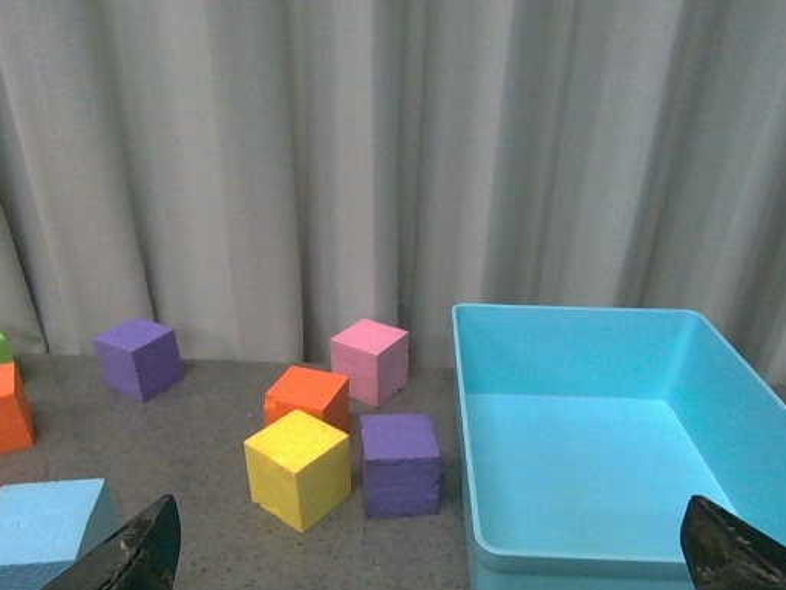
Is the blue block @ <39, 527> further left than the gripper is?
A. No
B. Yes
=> B.
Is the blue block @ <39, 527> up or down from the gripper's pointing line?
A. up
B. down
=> B.
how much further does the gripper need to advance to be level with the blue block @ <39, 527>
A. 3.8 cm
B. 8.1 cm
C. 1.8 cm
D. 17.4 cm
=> D.
